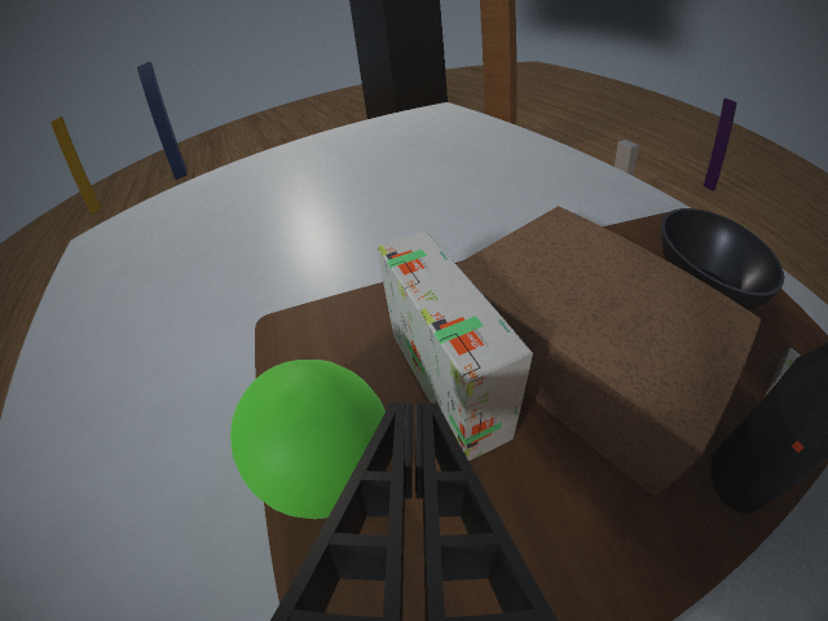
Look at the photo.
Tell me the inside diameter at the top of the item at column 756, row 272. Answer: 96 millimetres
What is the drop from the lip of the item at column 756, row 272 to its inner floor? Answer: 39 millimetres
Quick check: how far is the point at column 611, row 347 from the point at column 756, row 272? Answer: 186 millimetres
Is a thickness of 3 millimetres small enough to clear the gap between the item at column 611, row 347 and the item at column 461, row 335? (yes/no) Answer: yes
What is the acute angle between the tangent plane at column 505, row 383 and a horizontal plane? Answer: 90 deg
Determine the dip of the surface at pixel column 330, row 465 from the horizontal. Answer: 51 deg
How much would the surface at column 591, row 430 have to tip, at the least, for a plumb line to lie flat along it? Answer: 0 deg
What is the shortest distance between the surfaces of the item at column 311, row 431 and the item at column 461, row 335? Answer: 26 millimetres
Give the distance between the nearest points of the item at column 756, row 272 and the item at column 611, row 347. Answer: 14 millimetres
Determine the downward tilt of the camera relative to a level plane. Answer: 44 deg
